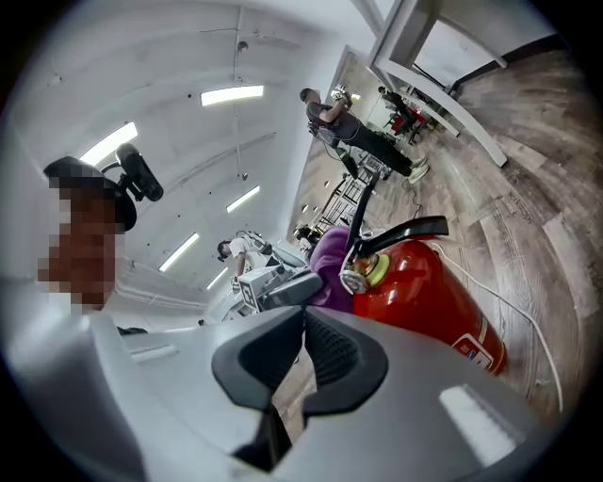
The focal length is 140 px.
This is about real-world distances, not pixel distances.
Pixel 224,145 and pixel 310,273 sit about 387 cm from each other.
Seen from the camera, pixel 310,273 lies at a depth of 20 cm.
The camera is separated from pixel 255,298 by 22 cm.
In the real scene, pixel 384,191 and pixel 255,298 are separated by 294 cm, point to point.
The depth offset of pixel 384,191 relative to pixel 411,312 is 235 cm.
